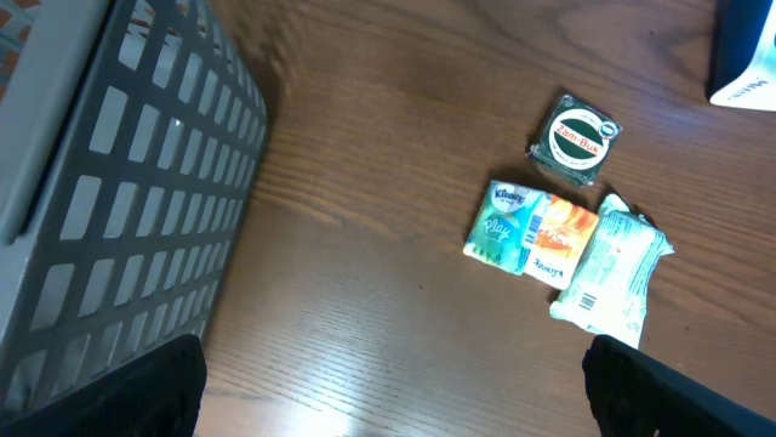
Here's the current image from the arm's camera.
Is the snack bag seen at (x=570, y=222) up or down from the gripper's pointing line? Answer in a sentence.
In the gripper frame, the vertical direction toward the snack bag seen at (x=570, y=222) is down.
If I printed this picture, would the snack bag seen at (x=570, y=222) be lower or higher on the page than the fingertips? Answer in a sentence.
The snack bag seen at (x=570, y=222) is higher in the picture.
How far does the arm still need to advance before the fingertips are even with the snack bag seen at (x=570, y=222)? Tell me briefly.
The snack bag seen at (x=570, y=222): 24.4 centimetres.
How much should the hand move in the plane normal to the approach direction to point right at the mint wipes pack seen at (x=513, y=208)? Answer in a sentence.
The sideways and vertical offset from the gripper's axis to the mint wipes pack seen at (x=513, y=208) is 10.6 centimetres to the right and 7.0 centimetres down.
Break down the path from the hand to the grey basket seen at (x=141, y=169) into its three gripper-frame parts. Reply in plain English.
Roughly 12.0 centimetres to the left, 1.1 centimetres up and 10.8 centimetres forward.
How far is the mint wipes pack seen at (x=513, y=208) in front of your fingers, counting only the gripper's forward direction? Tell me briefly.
24.1 centimetres.
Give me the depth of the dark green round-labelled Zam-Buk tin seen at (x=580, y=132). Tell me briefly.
About 35.9 centimetres from the camera.
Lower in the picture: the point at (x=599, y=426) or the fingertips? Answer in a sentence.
In the picture, the point at (x=599, y=426) appears lower than the fingertips.
